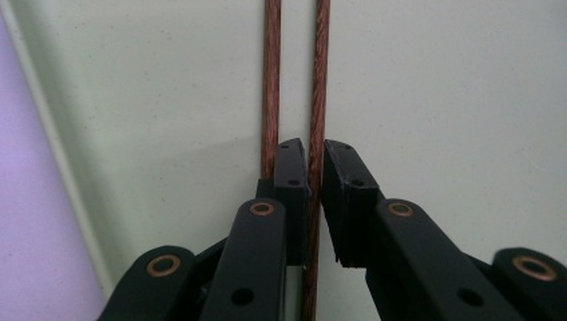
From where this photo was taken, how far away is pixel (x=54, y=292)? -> 8.3 cm
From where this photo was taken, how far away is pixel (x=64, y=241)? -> 8.6 cm
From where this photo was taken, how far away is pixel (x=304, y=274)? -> 10.0 cm
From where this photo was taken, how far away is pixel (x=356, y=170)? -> 8.3 cm
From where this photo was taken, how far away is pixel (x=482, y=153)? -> 14.7 cm
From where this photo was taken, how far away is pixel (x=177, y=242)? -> 9.4 cm
